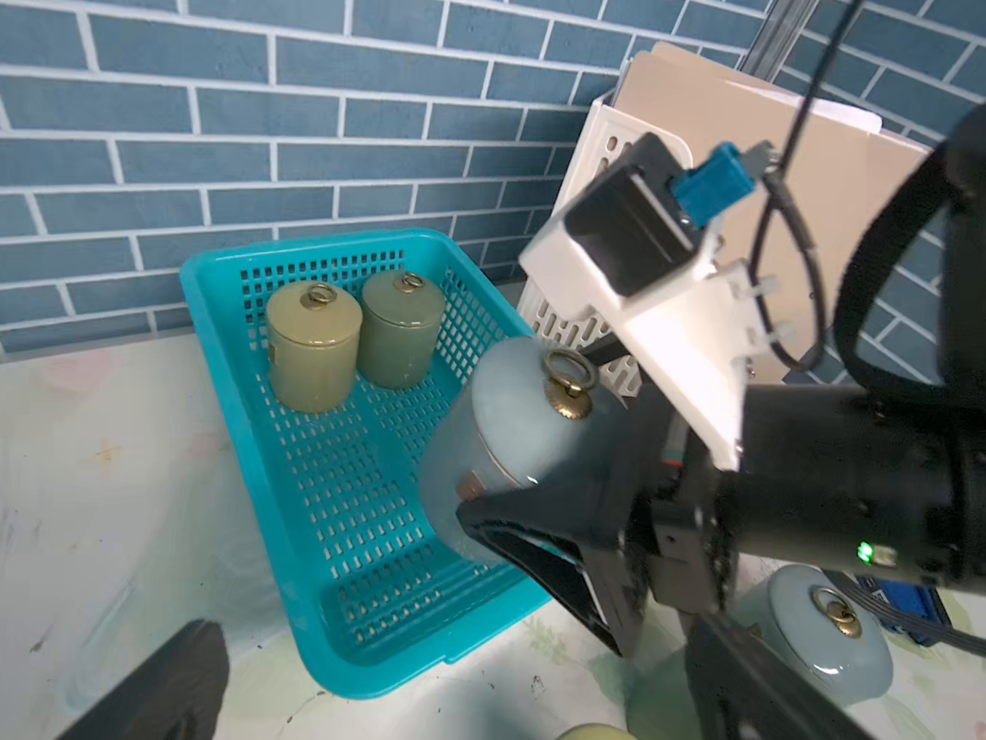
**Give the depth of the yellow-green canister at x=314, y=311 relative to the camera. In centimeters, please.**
41

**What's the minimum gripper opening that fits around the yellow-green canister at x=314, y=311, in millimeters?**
73

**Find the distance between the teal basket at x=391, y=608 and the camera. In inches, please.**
14

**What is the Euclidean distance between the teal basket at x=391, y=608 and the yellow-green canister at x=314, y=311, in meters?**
0.22

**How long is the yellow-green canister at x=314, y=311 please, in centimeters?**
11

